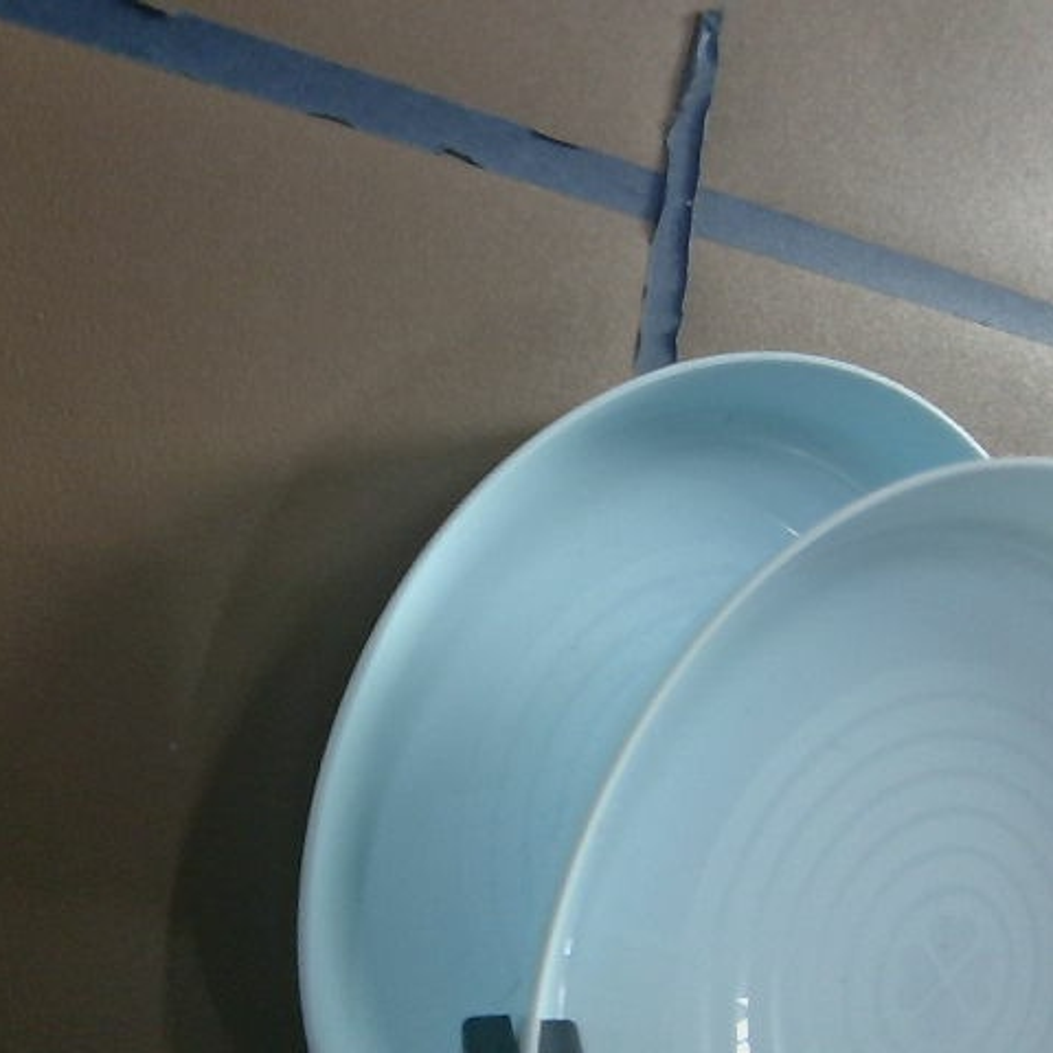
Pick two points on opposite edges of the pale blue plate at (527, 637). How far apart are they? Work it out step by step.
Actual span ≈ 13.9 cm
Edges: (303, 983), (820, 361)
Span in pixels = √((820 - 303)² + (983 - 361)²) = 809 px
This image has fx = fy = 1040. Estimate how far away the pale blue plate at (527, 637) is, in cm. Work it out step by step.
Distance = focal length · actual span / span in pixels = 1040 · 13.9 / 809 = 17.9 cm
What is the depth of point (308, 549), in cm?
16.8
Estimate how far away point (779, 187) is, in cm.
20.6
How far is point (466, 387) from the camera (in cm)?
17.9
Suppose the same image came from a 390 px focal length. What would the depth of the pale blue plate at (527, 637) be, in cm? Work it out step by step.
Distance = focal length · actual span / span in pixels = 390 · 13.9 / 809 = 6.7 cm
